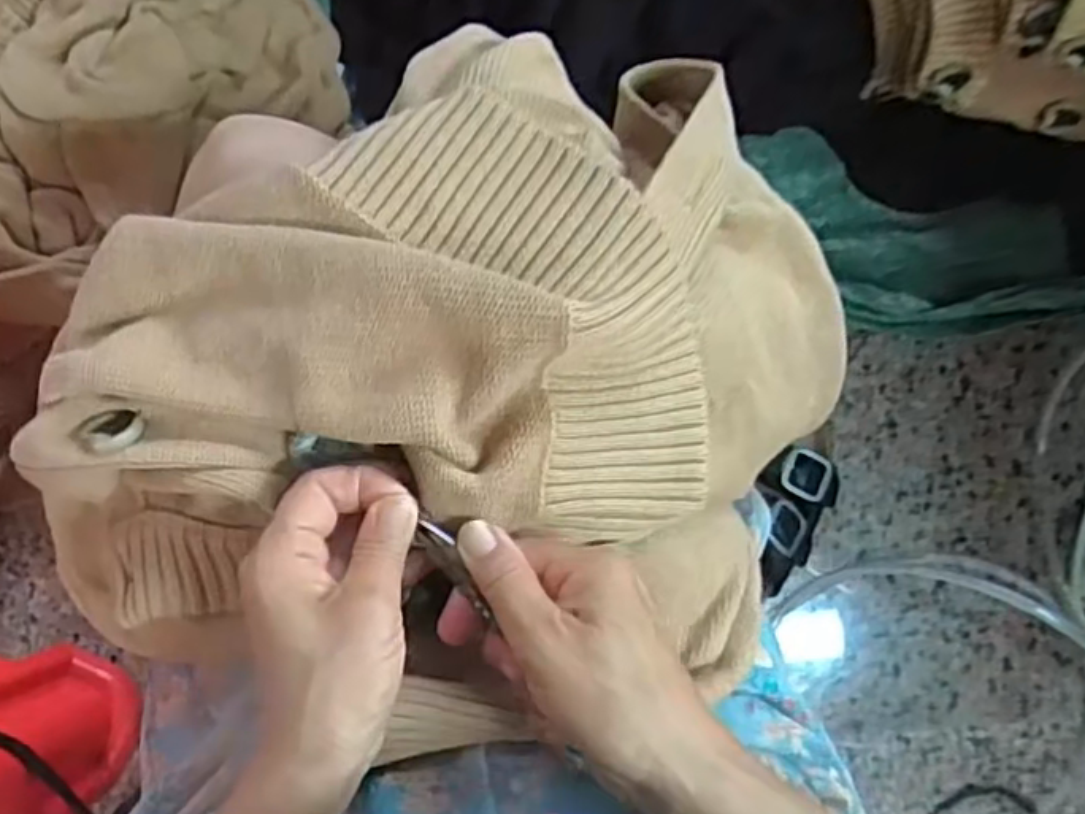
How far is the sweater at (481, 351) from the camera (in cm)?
40.5
